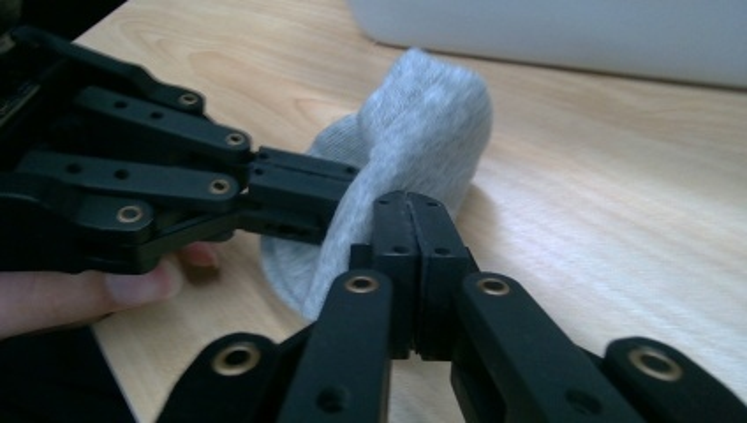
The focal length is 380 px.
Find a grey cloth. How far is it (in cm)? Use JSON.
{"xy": [413, 138], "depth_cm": 9.0}
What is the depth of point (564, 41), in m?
0.144
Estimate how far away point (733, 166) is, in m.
0.115
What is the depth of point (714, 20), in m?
0.113
